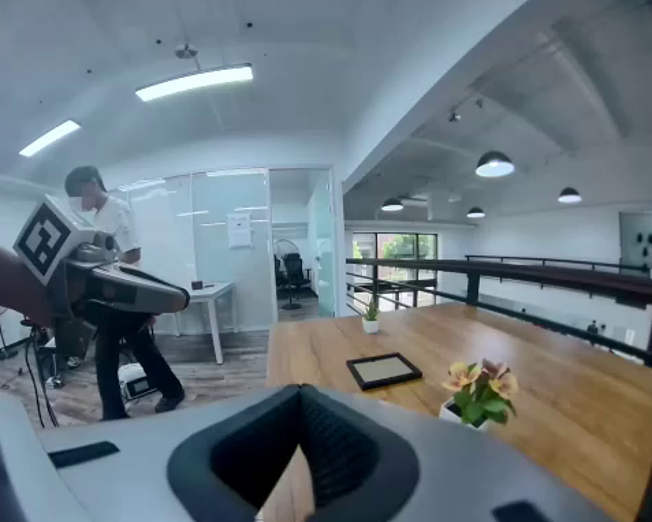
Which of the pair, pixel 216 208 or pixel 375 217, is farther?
pixel 375 217

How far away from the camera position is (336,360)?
52.1 cm

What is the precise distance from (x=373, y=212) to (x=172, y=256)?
4.303 meters

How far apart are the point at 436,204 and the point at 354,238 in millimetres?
2338

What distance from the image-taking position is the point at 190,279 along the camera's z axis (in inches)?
100.03

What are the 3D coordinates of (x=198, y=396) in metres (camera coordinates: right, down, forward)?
(-1.030, 1.113, 1.279)

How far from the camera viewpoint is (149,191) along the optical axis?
7.742 ft

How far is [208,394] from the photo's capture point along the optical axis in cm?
133.6

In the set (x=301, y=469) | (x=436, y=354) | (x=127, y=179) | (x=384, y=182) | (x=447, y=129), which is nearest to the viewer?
(x=301, y=469)

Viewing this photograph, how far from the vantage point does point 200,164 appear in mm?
2479

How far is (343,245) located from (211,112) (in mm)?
2773

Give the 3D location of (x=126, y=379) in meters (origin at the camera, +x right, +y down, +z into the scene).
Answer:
(-1.589, 0.923, 1.033)

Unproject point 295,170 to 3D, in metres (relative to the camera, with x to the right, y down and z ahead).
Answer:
(-0.402, -1.294, 2.815)

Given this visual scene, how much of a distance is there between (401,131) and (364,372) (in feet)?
6.542

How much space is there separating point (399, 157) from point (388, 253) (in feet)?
7.740

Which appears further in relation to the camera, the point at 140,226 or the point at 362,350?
the point at 140,226

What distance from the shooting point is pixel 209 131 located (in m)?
2.464

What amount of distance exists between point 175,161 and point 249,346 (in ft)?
9.200

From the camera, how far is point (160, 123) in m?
2.262

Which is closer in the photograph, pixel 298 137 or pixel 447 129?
pixel 298 137

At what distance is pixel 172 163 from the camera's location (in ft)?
7.817

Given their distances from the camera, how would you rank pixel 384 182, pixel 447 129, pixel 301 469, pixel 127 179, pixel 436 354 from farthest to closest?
pixel 384 182 → pixel 447 129 → pixel 127 179 → pixel 436 354 → pixel 301 469

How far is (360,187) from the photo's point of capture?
190.06 inches
